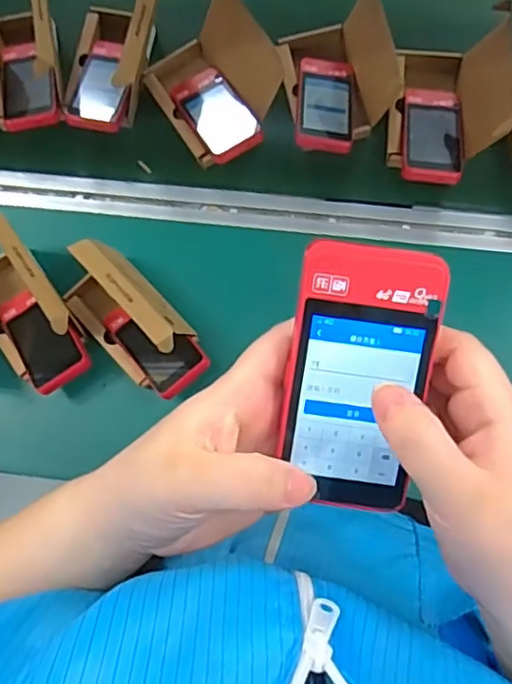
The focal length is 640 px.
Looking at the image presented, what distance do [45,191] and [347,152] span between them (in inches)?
14.30

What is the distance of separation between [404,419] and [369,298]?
5.3cm

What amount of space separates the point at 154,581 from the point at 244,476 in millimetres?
98

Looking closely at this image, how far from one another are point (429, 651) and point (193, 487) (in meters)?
0.125

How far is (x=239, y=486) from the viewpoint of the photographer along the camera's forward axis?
0.855 ft

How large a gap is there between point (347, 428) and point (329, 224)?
490 millimetres

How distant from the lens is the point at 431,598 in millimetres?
417

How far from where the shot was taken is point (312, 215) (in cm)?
74.2

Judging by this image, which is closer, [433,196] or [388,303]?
[388,303]

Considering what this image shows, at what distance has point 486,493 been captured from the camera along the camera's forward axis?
25.4cm

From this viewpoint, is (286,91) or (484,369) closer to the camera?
(484,369)

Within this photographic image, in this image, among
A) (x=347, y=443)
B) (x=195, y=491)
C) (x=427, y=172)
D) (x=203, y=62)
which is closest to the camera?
(x=195, y=491)

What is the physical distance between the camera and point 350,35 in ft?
2.462

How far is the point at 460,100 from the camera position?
742mm

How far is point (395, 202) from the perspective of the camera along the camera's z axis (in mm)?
741

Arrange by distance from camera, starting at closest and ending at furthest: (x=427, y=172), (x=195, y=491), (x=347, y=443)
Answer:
(x=195, y=491)
(x=347, y=443)
(x=427, y=172)

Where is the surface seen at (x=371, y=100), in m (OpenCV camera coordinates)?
(0.135, -0.281, 0.733)

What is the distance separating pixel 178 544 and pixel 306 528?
0.144 meters

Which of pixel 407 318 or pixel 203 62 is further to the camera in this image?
pixel 203 62

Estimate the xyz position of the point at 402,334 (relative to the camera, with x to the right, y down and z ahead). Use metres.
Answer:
(0.064, -0.003, 0.277)

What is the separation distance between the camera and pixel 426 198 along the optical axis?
29.09 inches

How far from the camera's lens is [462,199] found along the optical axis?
28.97 inches

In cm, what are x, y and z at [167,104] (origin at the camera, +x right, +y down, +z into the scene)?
(-10.6, -28.4, 75.1)
